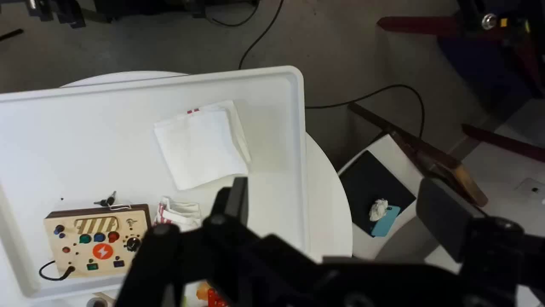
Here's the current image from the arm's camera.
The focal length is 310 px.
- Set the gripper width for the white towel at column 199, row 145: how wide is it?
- Roughly 16.4 cm
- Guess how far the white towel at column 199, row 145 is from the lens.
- Roughly 62.6 cm
